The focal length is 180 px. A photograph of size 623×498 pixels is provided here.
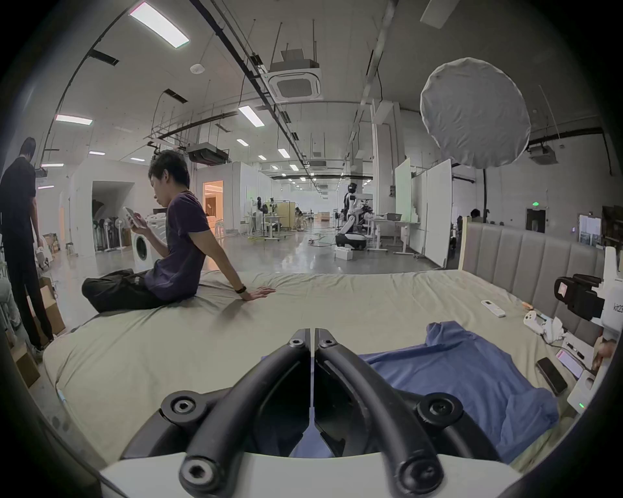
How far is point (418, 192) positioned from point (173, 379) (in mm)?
4497

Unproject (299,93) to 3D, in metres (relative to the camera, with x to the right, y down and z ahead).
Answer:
(-0.235, -3.040, 2.756)

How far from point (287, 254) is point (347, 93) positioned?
534.0 centimetres

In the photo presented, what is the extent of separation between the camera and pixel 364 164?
6804mm

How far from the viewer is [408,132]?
525.0cm

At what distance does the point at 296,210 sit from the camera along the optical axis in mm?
6837

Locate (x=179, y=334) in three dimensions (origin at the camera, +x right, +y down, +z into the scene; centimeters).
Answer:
(-42.4, 27.3, 45.6)

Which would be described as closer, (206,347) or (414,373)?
(414,373)

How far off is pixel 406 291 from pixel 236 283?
79.1 centimetres

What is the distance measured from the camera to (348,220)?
4.171m

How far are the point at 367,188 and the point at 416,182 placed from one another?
3.313 metres

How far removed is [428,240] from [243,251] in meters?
4.012

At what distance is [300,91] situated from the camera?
2.691 metres

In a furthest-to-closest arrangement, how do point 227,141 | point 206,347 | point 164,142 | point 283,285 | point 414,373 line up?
1. point 227,141
2. point 164,142
3. point 283,285
4. point 206,347
5. point 414,373

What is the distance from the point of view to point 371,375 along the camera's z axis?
0.197ft

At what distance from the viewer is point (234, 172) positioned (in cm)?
641.9

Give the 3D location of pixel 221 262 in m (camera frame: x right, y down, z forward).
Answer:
(-0.368, 0.051, 0.696)

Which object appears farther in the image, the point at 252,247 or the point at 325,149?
the point at 325,149

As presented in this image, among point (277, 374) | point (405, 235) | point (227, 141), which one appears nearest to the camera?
point (277, 374)

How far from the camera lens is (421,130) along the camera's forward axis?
5.177 meters

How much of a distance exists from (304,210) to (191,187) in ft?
15.611

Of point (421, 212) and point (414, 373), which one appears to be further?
point (421, 212)

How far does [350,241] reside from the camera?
4037 mm
